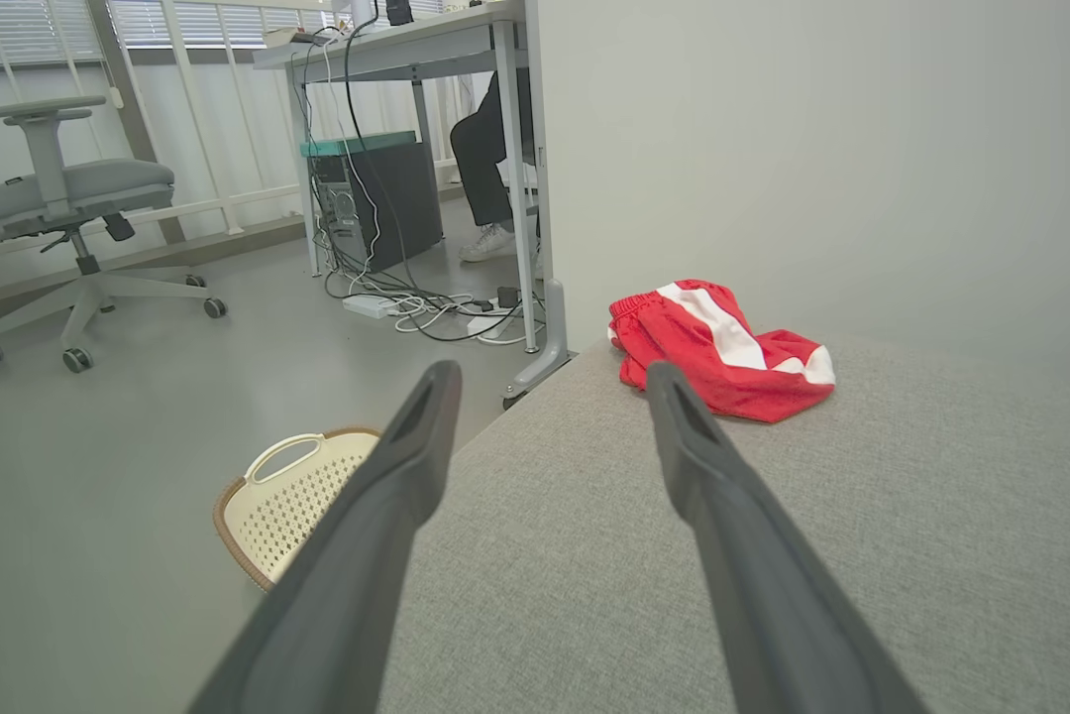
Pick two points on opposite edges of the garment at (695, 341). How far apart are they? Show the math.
Actual size ≈ 18.5 cm
Endpoints: (612, 316), (833, 384)
Size in pixels = √((833 - 612)² + (384 - 316)²) = 231 px
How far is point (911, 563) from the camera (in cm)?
23.4
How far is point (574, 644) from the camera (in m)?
0.220
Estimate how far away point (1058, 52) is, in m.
0.496
